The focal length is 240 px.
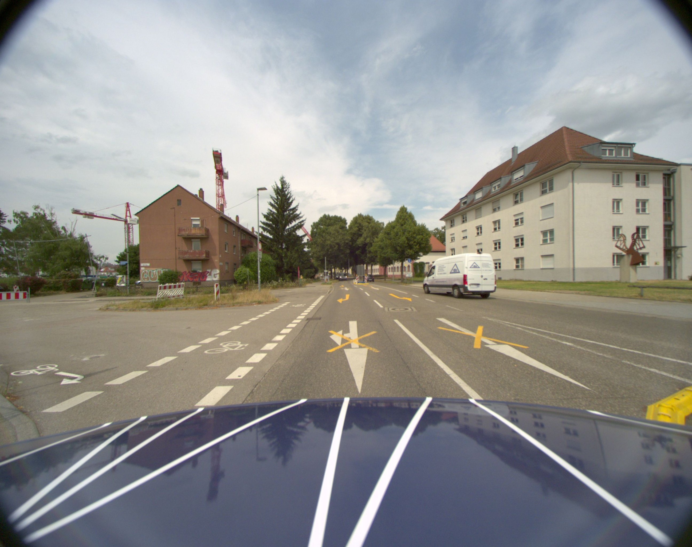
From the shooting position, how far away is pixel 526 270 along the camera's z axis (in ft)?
95.1

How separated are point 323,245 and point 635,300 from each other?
46.2 meters

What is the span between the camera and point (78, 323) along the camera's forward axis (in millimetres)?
10424

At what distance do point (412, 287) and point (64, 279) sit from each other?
140 ft

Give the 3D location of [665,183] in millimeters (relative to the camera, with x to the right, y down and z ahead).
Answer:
(33960, -9854, 25952)

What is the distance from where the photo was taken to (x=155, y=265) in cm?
3023

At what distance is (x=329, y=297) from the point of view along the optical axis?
1680cm

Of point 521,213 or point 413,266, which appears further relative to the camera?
point 413,266

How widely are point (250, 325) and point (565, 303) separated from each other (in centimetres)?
1480

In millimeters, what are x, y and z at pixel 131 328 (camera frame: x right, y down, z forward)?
(-7917, 1903, 8924)

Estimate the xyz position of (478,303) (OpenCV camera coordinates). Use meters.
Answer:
(6.80, 1.40, 12.60)

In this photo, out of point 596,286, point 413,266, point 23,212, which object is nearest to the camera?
point 596,286

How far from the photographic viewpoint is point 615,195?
79.9 feet

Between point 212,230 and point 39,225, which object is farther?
point 39,225

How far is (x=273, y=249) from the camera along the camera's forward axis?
37.6 metres

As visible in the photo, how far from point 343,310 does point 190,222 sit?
2887 centimetres

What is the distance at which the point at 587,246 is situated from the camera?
24052 millimetres

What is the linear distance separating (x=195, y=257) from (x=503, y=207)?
4013 cm

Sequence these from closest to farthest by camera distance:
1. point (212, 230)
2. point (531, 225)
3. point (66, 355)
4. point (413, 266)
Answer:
point (66, 355), point (531, 225), point (212, 230), point (413, 266)

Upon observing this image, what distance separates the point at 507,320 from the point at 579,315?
339 cm

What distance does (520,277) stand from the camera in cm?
3000

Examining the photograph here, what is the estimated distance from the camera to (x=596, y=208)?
948 inches

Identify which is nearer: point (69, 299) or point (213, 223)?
point (69, 299)
